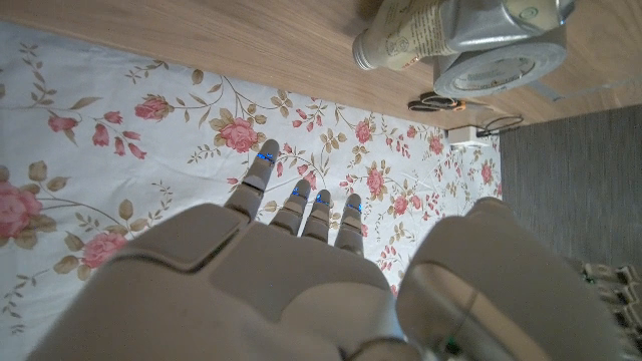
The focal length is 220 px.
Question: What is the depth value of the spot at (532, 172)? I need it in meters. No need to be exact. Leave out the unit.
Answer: 1.57

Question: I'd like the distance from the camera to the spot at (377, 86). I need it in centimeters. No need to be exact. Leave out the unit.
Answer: 42

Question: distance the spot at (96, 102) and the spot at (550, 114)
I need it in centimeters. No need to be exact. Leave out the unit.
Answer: 93

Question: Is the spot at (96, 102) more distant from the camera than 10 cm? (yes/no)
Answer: yes

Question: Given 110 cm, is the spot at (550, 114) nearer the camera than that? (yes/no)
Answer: yes

